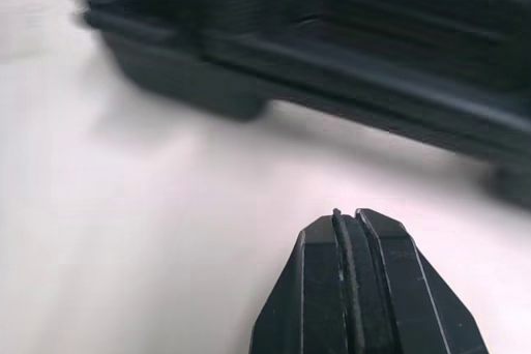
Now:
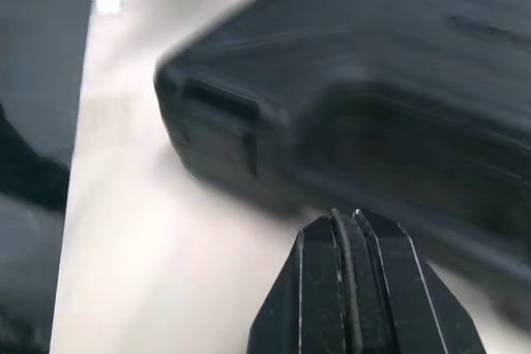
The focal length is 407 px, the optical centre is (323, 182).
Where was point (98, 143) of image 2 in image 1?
[0, 53]
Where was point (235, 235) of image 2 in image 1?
[188, 138]
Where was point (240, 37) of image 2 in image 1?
out of view
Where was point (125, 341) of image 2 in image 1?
[68, 261]
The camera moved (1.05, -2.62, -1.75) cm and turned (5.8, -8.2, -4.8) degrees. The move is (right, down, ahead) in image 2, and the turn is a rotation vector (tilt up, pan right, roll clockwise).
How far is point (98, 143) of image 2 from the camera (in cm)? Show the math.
Match in image 1: (0, 53)
Lens distortion: small
Without the rotation = (0, 53) rotated by (-5.8, 8.2, 4.8) degrees = (101, 86)
Disparity in y = 86 − 143 = -57 px
Pixels from centre = 86 − 182 = -96 px
Depth = (focal length × move down − pixels from centre × move ahead) / disparity = (407 × (-2.62) − (-96) × (-1.75)) / (-57) = (-1066.34 − 168) / (-57) = -1234.34 / (-57) = 21.7 cm
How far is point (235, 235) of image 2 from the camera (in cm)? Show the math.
Match in image 1: (188, 138)
Lens distortion: small
Without the rotation = (188, 138) rotated by (-5.8, 8.2, 4.8) degrees = (253, 172)
Disparity in y = 172 − 235 = -63 px
Pixels from centre = 172 − 182 = -10 px
Depth = (focal length × move down − pixels from centre × move ahead) / disparity = (407 × (-2.62) − (-10) × (-1.75)) / (-63) = (-1066.34 − 17.5) / (-63) = -1083.84 / (-63) = 17.2 cm
